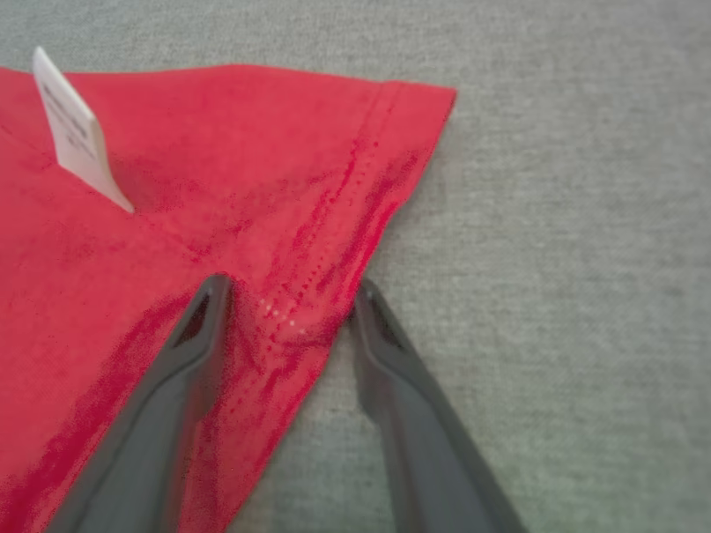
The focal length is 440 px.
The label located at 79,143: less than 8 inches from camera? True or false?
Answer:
true
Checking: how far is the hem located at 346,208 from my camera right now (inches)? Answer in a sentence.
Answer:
From where the picture was taken, the hem located at 346,208 is about 4.0 inches away.
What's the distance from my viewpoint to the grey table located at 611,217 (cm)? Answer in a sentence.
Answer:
From the viewpoint of this photo, the grey table located at 611,217 is 10.2 centimetres away.
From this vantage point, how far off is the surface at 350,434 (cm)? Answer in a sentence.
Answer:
Seen from the camera, the surface at 350,434 lies at a depth of 8.7 centimetres.
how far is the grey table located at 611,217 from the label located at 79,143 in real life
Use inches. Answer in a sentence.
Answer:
Between the label located at 79,143 and the grey table located at 611,217, the distance is 4.8 inches.
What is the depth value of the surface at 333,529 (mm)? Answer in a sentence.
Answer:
The surface at 333,529 lies at roughly 81 millimetres from the camera.
